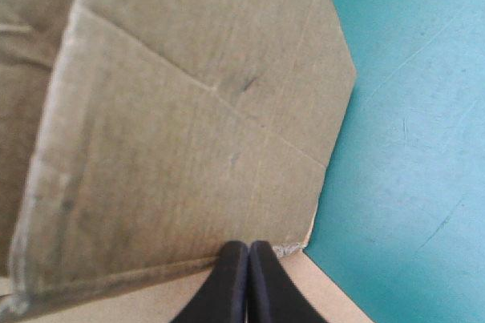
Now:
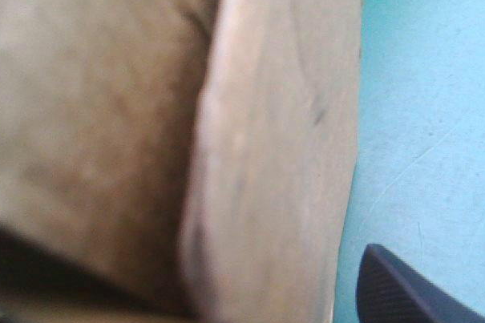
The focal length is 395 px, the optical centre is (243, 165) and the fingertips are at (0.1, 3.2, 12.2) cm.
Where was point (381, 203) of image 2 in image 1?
[371, 102]
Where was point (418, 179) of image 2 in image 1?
[406, 78]
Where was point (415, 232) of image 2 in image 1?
[400, 128]
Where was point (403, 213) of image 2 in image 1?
[390, 111]
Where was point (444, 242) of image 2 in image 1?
[425, 136]
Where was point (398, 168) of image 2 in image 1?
[389, 69]
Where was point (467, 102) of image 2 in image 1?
out of view
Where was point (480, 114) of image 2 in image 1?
[473, 10]
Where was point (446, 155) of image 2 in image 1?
[435, 53]
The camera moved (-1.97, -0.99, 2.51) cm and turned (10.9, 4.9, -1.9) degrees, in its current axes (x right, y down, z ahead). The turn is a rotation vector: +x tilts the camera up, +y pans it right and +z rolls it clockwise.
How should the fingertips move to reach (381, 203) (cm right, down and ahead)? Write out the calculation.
Same point in image 1: (371, 102)
Lens distortion: small
With the camera's turn undone = (371, 102) rotated by (-10.9, -4.9, 1.9) degrees = (334, 182)
Parallax in x = 334 - 381 = -47 px
Pixels from centre = 334 - 243 = 91 px
Depth = (focal length · move right - pixels from centre · move ahead) / parallax = (395 · (-1.97) - 91 · 2.51) / (-47) = (-778.15 - 228.41) / (-47) = -1006.56 / (-47) = 21.4 cm
Right of the camera = (x - centre x) · depth / focal length = (381 - 243) · 21.4 / 395 = 7.5 cm
Down from the camera = (y - centre y) · depth / focal length = (203 - 165) · 21.4 / 395 = 2.1 cm
Offset = (right, down, depth) - fingertips = (7.5, 2.1, 21.4) - (0.1, 3.2, 12.2) = (7.4, -1.1, 9.2) cm
Would the fingertips close on that exact spot? no
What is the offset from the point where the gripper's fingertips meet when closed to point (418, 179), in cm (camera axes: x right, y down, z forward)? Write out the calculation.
Same point in image 1: (406, 78)
Lens distortion: small
With the camera's turn undone = (406, 78) rotated by (-10.9, -4.9, 1.9) degrees = (366, 161)
Parallax in x = 366 - 418 = -52 px
Pixels from centre = 366 - 243 = 123 px
Depth = (focal length · move right - pixels from centre · move ahead) / parallax = (395 · (-1.97) - 123 · 2.51) / (-52) = (-778.15 - 308.73) / (-52) = -1086.88 / (-52) = 20.9 cm
Right of the camera = (x - centre x) · depth / focal length = (418 - 243) · 20.9 / 395 = 9.3 cm
Down from the camera = (y - centre y) · depth / focal length = (179 - 165) · 20.9 / 395 = 0.7 cm
Offset = (right, down, depth) - fingertips = (9.3, 0.7, 20.9) - (0.1, 3.2, 12.2) = (9.2, -2.5, 8.7) cm
Would the fingertips close on that exact spot? no
